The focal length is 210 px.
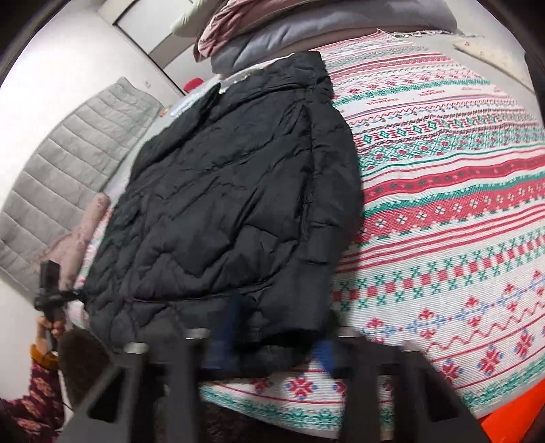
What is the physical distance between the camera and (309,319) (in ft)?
0.29

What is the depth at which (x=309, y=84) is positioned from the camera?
0.826 feet

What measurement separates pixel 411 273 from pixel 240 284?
0.343ft

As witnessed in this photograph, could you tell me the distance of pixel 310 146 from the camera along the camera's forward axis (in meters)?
0.16

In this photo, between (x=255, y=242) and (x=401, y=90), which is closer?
(x=255, y=242)

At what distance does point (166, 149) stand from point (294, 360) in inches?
18.59

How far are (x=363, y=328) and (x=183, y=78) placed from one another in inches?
91.47

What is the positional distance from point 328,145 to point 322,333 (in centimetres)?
13.4

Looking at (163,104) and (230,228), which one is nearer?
(230,228)

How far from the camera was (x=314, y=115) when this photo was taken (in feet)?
0.61

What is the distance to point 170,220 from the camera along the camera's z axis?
19.6 cm

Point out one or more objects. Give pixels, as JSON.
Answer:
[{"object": "grey quilted garment", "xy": [68, 170]}]

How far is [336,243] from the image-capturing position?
0.344ft

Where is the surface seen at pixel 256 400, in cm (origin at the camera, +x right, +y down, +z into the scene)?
(-1.1, 9.9, 9.8)

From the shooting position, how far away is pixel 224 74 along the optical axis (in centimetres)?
61.9

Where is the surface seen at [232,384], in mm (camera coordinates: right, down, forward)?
(-28, 97, 111)

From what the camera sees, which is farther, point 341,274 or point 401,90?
point 401,90

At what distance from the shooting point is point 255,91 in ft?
0.94
